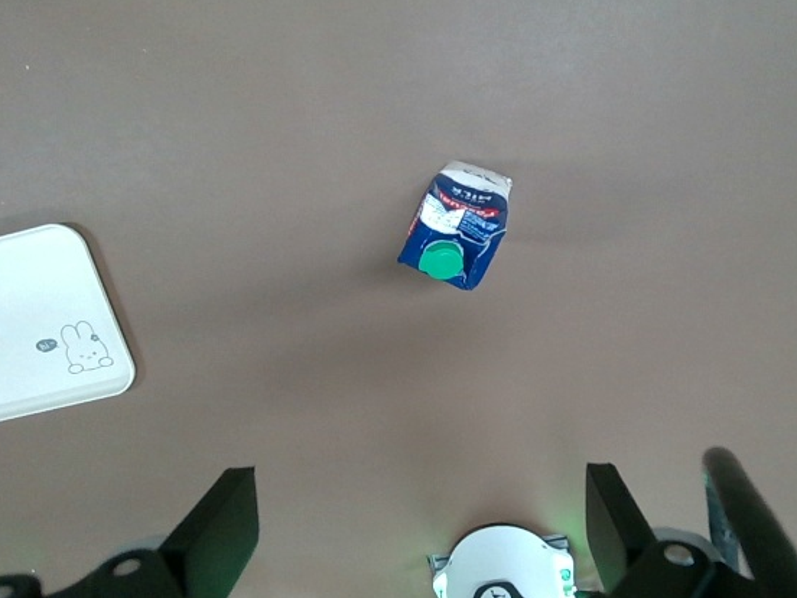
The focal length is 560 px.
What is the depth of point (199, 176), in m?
0.635
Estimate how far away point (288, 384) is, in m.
0.693
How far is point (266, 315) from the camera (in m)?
0.672
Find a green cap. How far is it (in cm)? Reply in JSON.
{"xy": [443, 257], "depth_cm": 44.9}
